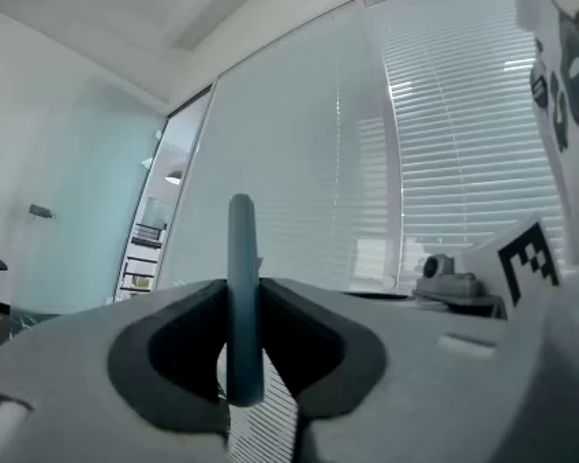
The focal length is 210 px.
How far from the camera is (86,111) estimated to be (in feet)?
3.406

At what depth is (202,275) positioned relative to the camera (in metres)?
0.866

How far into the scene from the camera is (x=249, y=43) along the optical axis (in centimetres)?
108.8

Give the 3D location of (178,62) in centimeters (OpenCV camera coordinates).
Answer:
(-132.6, -208.9, 175.1)

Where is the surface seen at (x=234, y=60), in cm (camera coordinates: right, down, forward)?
(-35.6, -123.1, 113.0)

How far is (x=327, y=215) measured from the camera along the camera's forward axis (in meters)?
0.629

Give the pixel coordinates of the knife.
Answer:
(243, 288)

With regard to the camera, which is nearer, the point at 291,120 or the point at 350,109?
the point at 350,109

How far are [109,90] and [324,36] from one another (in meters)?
1.944

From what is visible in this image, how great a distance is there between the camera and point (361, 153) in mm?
597

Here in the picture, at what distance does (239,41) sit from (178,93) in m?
0.940

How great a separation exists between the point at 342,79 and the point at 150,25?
8.759ft

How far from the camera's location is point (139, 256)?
2001 millimetres

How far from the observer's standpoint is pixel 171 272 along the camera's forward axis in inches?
39.32

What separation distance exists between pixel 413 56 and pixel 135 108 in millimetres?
2226

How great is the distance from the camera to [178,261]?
98.4 cm

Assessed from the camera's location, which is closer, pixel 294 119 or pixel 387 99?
pixel 387 99

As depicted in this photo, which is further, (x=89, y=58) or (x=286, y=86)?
(x=89, y=58)
